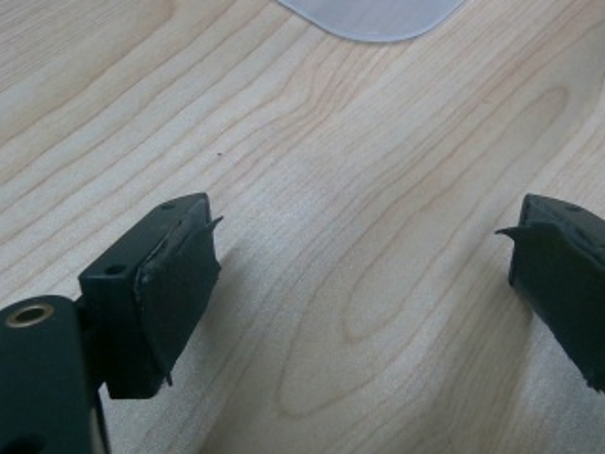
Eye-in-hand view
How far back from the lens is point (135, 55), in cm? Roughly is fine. 14 cm
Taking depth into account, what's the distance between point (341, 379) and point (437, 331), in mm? 25 mm
